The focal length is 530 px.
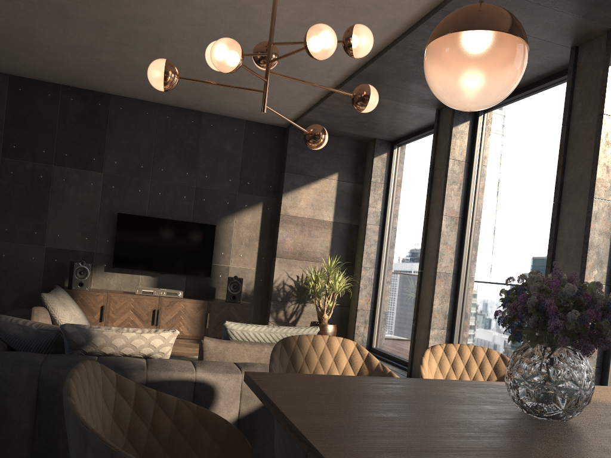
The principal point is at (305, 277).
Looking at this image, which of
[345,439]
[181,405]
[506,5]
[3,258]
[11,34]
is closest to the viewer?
[345,439]

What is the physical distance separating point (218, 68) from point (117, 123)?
431cm

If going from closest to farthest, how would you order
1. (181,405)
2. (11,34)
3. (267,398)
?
(267,398) → (181,405) → (11,34)

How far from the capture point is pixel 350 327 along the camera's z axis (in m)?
7.62

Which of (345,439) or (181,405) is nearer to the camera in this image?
(345,439)

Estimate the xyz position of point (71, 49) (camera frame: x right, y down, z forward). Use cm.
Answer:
(-238, -232, 535)

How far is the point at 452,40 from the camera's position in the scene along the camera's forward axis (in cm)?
118

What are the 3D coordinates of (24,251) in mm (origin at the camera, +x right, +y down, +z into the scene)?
(-3474, -321, 6520)

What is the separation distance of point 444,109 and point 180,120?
11.3 ft

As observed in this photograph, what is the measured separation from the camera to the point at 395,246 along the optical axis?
7.11 m

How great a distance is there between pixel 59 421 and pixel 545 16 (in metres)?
3.90

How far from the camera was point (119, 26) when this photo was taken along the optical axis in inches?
184

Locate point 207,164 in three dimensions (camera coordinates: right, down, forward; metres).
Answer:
(-1.33, -1.53, 7.16)

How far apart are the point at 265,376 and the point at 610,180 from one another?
3.37 metres

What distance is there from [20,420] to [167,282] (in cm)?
501

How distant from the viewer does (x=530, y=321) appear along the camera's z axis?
1.30 meters

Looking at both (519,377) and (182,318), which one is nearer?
(519,377)

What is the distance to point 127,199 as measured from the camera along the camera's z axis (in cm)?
686

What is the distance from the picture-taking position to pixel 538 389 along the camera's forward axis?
131 cm

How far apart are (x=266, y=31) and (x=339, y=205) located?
3375 millimetres

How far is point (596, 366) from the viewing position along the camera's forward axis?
381 cm

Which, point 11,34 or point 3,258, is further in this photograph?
point 3,258

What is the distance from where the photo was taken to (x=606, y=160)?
3749 mm
